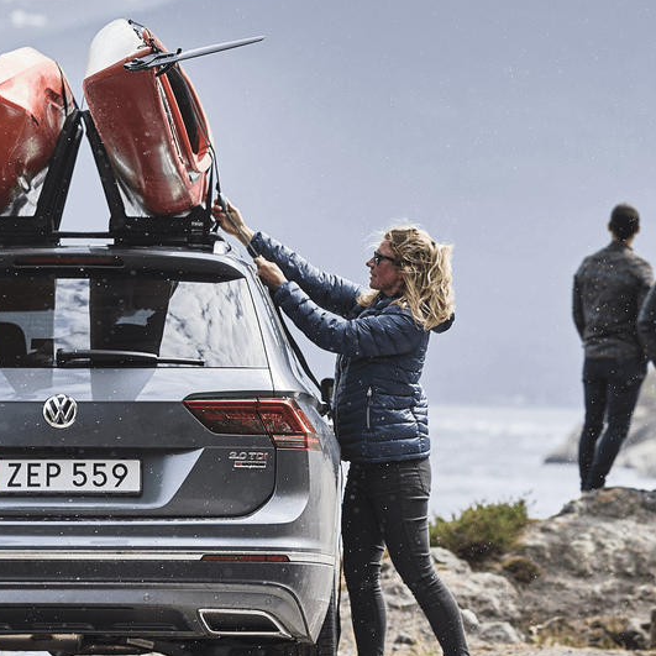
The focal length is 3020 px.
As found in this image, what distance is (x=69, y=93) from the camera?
13.1 metres

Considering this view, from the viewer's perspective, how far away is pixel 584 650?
19224 mm

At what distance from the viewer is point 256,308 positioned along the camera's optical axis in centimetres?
1105

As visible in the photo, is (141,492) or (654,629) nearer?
(141,492)

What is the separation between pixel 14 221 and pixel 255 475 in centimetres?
235

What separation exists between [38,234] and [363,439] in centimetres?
176

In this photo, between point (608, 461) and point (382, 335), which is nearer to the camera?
point (382, 335)

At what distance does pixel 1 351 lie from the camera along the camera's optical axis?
1054 cm

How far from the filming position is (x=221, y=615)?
1030 cm

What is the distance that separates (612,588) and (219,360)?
426 inches

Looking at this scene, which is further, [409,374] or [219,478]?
[409,374]

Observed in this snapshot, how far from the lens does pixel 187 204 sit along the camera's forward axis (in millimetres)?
12803

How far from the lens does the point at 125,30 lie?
13.0m

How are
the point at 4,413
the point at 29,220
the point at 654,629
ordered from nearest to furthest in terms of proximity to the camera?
1. the point at 4,413
2. the point at 29,220
3. the point at 654,629

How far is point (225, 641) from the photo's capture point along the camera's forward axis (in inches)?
416

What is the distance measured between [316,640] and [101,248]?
5.40 feet

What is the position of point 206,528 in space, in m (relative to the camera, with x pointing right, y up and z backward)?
(-0.42, -0.69, -10.34)

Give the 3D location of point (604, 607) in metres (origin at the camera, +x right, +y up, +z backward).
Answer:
(1.92, -1.94, -20.93)

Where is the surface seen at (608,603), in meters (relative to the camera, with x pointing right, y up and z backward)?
(1.95, -1.91, -20.96)

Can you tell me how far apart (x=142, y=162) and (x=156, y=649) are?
2434mm

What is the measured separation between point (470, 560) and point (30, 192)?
985cm

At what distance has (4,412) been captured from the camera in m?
10.3

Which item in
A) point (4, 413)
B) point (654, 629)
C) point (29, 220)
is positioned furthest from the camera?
point (654, 629)
